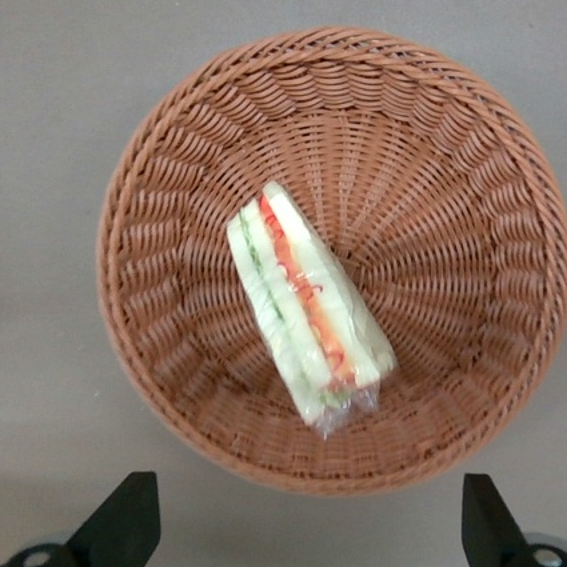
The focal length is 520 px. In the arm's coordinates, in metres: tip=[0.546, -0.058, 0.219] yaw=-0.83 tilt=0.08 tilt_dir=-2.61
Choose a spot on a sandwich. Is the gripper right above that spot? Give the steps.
Sandwich: pixel (310, 308)
Spot straight below the gripper: (331, 371)
Error right in the image: about -0.013 m
Error up in the image: about 0.026 m
Image right, in the arm's axes = (cos(yaw), sin(yaw)) = (cos(-0.83), sin(-0.83)) = (0.675, -0.738)
Image up, in the arm's axes = (-sin(yaw), cos(yaw)) = (0.738, 0.675)
Move = error right * image right + error up * image up = -0.013 * (0.675, -0.738) + 0.026 * (0.738, 0.675) = (0.010, 0.027) m
Goal = tip + move = (0.546, -0.058) + (0.010, 0.027) = (0.556, -0.031) m
Length of the move = sqrt(0.010^2 + 0.027^2) = 0.029 m
Lined up (within 0.02 m)? 0.029 >= 0.02, so no
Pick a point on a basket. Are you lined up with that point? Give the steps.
Basket: pixel (483, 255)
Spot straight below the gripper: (331, 371)
Error right in the image: about 0.099 m
Error up in the image: about 0.043 m
Image right, in the arm's axes = (cos(yaw), sin(yaw)) = (cos(-0.83), sin(-0.83)) = (0.675, -0.738)
Image up, in the arm's axes = (-sin(yaw), cos(yaw)) = (0.738, 0.675)
Move = error right * image right + error up * image up = 0.099 * (0.675, -0.738) + 0.043 * (0.738, 0.675) = (0.099, -0.044) m
Goal = tip + move = (0.546, -0.058) + (0.099, -0.044) = (0.645, -0.102) m
Length of the move = sqrt(0.099^2 + (-0.044)^2) = 0.108 m
Lined up (within 0.02 m)? 0.108 >= 0.02, so no
